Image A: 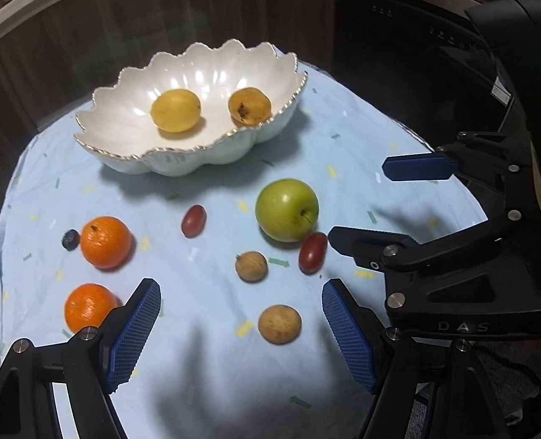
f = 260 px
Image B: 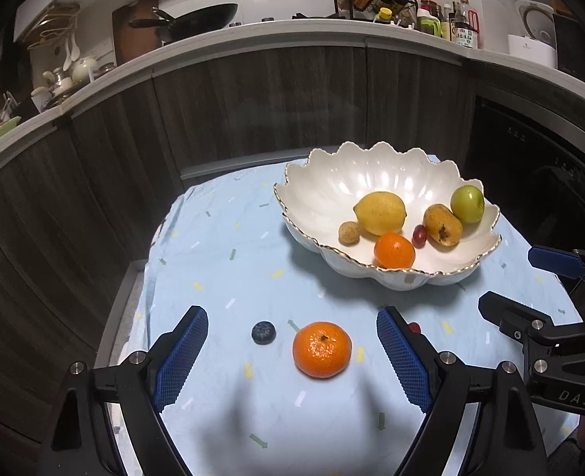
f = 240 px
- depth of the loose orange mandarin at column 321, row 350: 159 millimeters
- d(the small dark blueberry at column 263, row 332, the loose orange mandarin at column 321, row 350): 60 millimeters
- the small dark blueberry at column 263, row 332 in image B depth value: 197 millimeters
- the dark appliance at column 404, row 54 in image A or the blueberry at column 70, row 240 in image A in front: the blueberry
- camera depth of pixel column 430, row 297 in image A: 77 millimeters
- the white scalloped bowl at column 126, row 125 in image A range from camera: 293 millimeters
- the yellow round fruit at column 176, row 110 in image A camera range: 251 millimeters
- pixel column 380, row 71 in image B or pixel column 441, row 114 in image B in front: pixel column 380, row 71 in image B
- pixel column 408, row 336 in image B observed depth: 82 millimeters
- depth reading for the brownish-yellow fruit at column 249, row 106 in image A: 257 millimeters
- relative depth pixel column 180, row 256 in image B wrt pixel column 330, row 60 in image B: -217 millimeters
